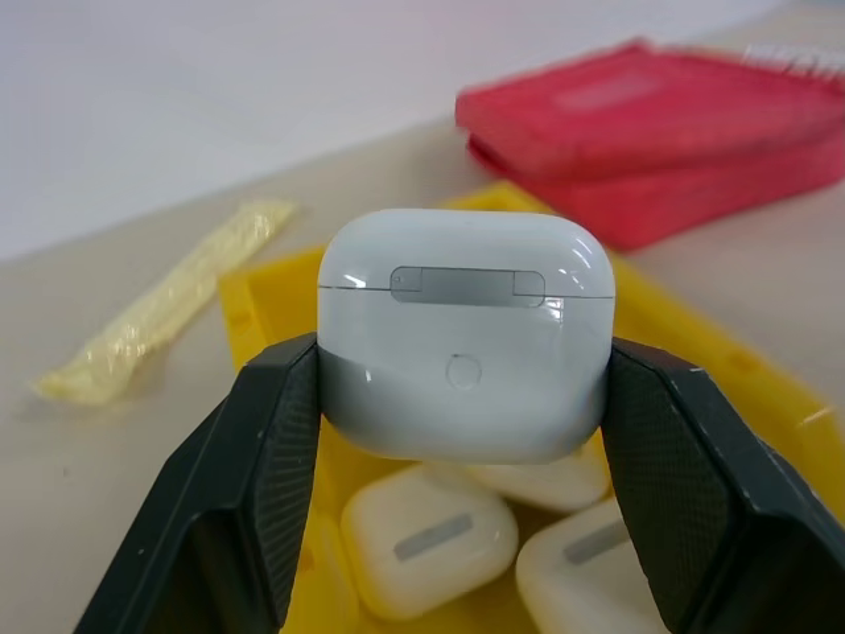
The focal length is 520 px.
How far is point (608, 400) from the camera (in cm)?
9.2
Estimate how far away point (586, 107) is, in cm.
35.8
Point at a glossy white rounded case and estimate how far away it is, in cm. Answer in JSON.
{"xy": [465, 336], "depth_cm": 8.8}
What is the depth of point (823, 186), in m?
0.324
